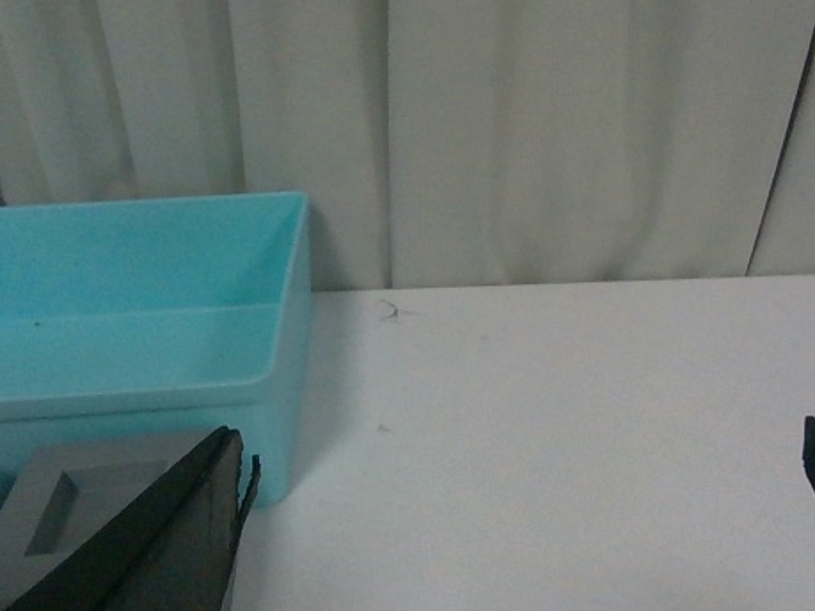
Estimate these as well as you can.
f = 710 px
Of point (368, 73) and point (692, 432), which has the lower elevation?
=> point (692, 432)
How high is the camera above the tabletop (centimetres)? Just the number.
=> 34.1
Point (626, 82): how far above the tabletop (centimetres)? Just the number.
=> 18.3
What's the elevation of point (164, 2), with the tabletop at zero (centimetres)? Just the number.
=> 24.7
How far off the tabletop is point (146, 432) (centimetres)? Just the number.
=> 7.4
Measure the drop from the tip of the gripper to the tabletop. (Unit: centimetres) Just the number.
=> 26.9
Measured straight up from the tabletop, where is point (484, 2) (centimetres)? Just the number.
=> 24.5
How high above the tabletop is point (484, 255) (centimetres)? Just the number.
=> 3.1
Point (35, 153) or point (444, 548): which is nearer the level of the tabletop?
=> point (444, 548)
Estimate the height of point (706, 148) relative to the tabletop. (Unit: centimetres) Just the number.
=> 12.9
